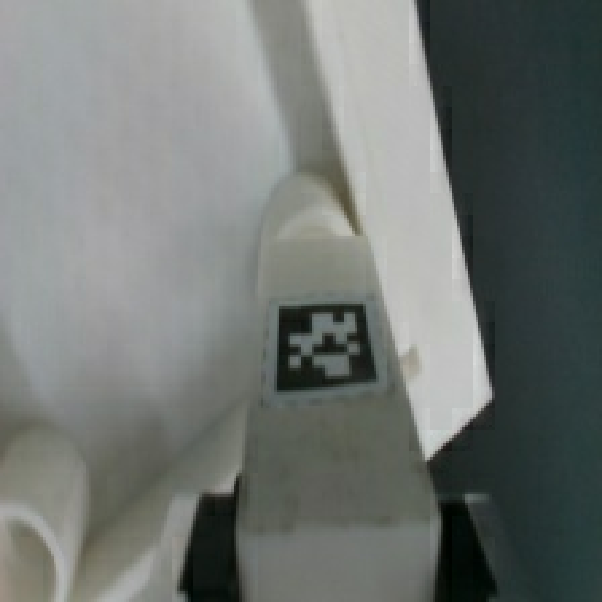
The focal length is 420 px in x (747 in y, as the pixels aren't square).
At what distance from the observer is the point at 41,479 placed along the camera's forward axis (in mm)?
144

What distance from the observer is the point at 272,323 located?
0.292ft

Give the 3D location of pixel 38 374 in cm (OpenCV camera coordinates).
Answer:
(-9.5, 1.6, 15.3)

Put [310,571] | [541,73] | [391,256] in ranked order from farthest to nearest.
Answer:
[541,73], [391,256], [310,571]

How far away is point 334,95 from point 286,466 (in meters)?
0.07

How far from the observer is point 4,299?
5.74 inches

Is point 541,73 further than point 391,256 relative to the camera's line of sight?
Yes

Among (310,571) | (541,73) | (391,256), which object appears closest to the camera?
(310,571)

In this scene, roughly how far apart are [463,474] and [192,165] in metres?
0.14

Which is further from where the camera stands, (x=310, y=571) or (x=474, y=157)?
(x=474, y=157)

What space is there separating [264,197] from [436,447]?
0.08 metres

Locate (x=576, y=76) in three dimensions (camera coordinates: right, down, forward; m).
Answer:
(0.099, -0.045, 0.155)

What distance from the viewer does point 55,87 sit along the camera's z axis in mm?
134

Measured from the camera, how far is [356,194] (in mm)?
125

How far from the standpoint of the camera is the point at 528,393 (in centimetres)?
18.2

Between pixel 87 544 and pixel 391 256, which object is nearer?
pixel 391 256

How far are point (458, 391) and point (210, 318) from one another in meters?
0.09

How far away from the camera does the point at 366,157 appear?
0.12m

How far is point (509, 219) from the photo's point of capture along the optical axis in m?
0.16

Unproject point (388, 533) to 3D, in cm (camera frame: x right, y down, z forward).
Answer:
(1.2, 2.0, 6.3)

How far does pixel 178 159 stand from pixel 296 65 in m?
0.04

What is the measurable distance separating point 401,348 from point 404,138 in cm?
3.8

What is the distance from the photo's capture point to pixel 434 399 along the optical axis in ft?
0.47
